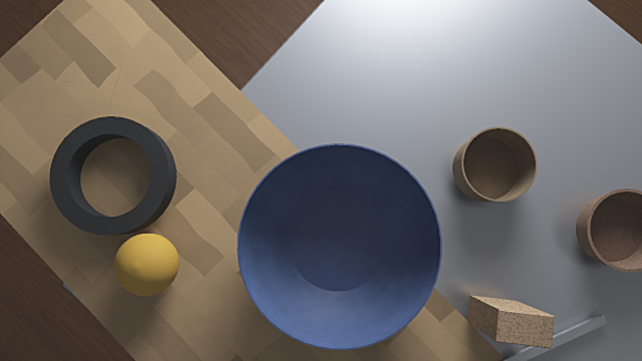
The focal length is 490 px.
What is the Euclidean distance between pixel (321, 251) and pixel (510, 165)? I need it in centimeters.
19.7 cm.
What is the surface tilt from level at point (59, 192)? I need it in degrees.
0 deg.
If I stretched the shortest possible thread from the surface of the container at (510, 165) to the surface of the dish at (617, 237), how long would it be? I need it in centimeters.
5.8 cm.
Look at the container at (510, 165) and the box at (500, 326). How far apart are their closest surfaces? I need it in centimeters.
8.6 cm.
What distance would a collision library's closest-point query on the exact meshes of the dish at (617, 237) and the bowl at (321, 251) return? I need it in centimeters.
14.2 cm.
